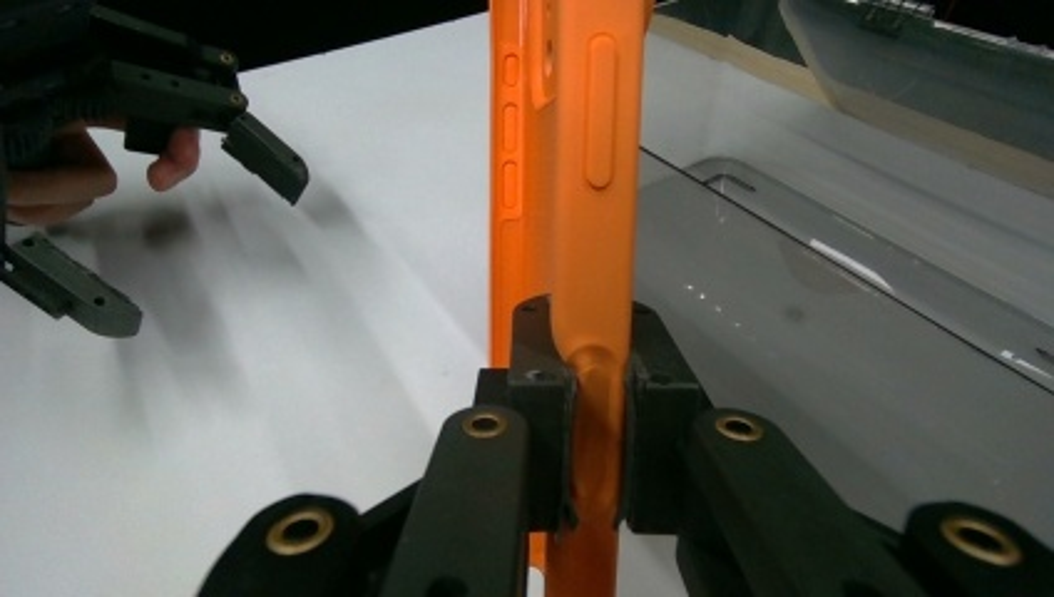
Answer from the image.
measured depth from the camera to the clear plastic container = 23.8 centimetres
